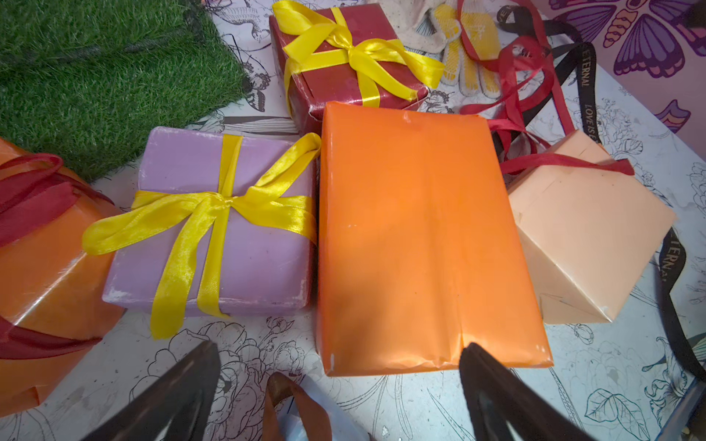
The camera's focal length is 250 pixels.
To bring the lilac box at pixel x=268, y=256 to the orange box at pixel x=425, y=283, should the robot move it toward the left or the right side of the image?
Right.
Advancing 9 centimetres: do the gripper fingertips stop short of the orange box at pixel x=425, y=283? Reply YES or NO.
NO.
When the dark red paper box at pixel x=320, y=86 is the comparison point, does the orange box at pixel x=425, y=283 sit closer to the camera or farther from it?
Closer.
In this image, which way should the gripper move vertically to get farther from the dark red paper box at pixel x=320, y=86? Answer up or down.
Down.
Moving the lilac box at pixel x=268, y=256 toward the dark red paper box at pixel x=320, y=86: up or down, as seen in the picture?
Up.
